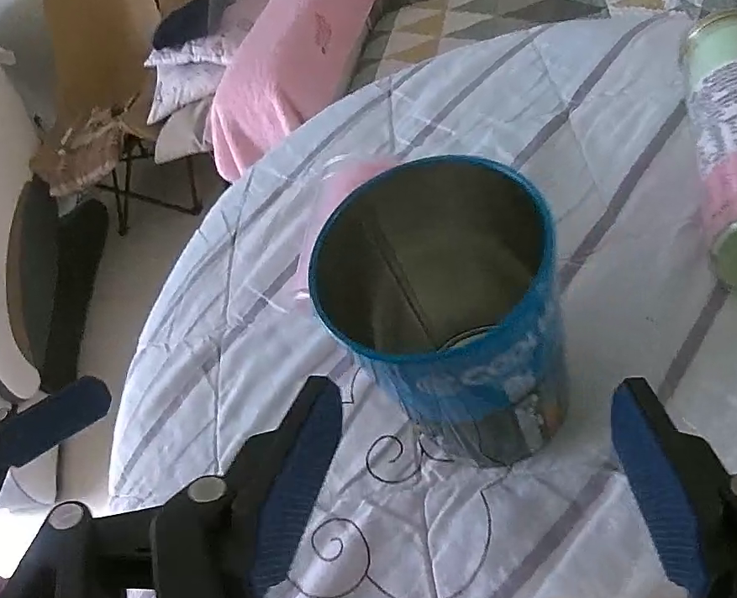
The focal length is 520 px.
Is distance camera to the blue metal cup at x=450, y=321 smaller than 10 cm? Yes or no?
no
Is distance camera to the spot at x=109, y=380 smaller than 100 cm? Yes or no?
no
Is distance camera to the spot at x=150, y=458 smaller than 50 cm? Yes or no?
yes
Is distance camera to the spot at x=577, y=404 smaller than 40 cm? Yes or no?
yes
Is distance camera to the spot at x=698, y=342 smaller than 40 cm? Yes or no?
yes
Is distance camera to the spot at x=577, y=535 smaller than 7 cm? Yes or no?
no
